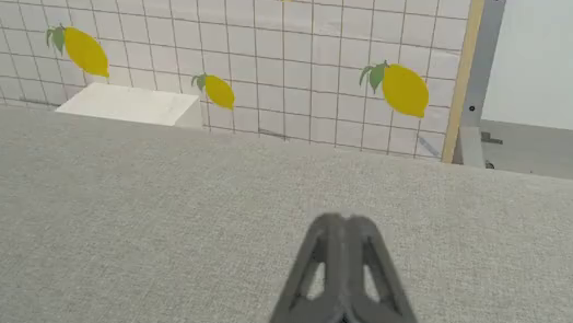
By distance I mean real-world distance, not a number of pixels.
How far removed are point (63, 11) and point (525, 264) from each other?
928 mm

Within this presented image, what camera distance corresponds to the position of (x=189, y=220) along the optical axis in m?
0.347

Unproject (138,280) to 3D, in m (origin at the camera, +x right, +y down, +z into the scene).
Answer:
(-0.081, 0.066, 0.300)

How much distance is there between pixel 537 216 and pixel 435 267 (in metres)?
0.102

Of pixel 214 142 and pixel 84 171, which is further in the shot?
pixel 214 142

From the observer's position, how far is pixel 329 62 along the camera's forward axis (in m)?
0.908

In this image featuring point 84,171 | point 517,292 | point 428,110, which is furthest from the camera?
point 428,110

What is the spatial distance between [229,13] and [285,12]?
98 mm

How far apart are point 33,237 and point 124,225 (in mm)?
53

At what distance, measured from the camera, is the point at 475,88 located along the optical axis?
1019mm

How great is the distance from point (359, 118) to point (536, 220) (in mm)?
604

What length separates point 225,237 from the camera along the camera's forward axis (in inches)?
13.09

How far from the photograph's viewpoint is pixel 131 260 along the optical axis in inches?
12.40

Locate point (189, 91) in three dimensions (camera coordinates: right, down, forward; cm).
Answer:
(-17.5, -12.8, 101.3)

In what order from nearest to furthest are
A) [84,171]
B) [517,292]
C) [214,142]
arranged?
[517,292] → [84,171] → [214,142]

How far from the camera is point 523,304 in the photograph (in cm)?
28.5

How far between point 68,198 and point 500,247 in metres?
0.283

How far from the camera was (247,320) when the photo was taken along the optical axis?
276 millimetres

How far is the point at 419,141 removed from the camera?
0.934 metres

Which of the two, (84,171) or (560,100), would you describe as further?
(560,100)

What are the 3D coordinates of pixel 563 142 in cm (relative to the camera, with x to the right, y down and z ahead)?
(55.9, -3.8, 105.3)

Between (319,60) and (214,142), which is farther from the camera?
(319,60)

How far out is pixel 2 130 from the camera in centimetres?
46.1
